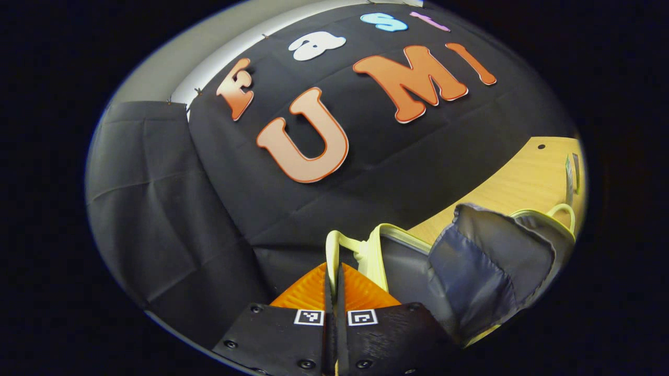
Q: Please report the distance between the lens and the spot at (x=462, y=160). In inches, please. Number only.
A: 20.1
Q: The spot at (x=308, y=174) is how far from the spot at (x=247, y=139) in inches? Number only.
A: 12.9
Q: Would the spot at (x=308, y=174) be more than 50 inches from the camera in this shot? Return a boolean.
A: false
Q: At what distance from the camera does the spot at (x=247, y=139) appear in inches? Number only.
A: 24.1
Q: Where along the depth axis is the spot at (x=430, y=187), counting from the camera in inches? Number only.
A: 22.5
Q: Say the depth of the spot at (x=353, y=198). In inches, please. Number only.
A: 24.7
Q: Quick one: depth of the spot at (x=257, y=215) in inches? Number only.
A: 25.3
